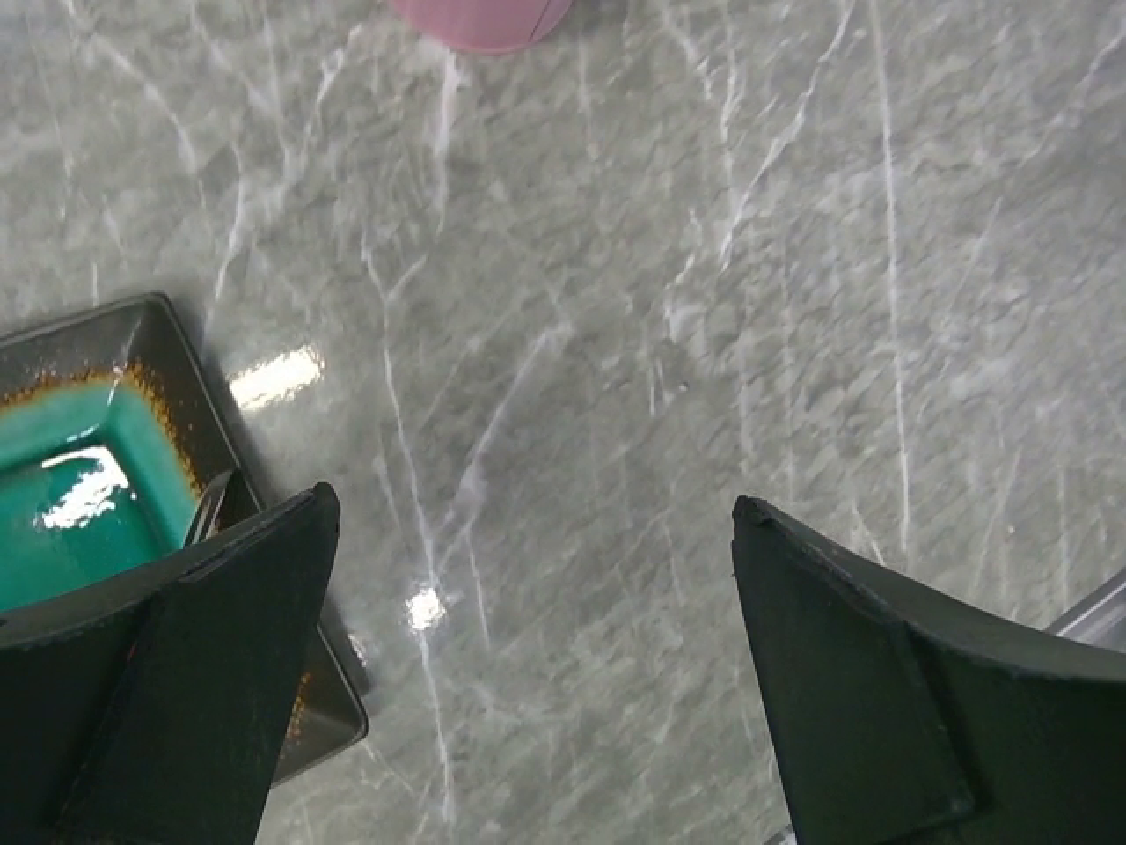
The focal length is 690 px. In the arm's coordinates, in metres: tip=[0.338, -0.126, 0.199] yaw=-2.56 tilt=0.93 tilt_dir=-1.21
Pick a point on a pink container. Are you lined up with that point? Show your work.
Pink container: at (470, 25)
Going straight down, the gripper lands at: (437, 470)
Offset right in the picture ≈ 0.010 m
Offset up in the picture ≈ 0.206 m
Picture right, in the arm's axes = (cos(yaw), sin(yaw)) = (cos(-2.56), sin(-2.56)) = (-0.836, -0.549)
Picture up, in the arm's axes = (-sin(yaw), cos(yaw)) = (0.549, -0.836)
Move = offset right × picture right + offset up × picture up = 0.010 × (-0.836, -0.549) + 0.206 × (0.549, -0.836) = (0.105, -0.178) m
Goal = tip + move = (0.338, -0.126) + (0.105, -0.178) = (0.443, -0.304) m
Length of the move = √(0.105² + (-0.178)²) = 0.207 m
Lined up (within 0.02 m)? 0.207 ≥ 0.02, so no
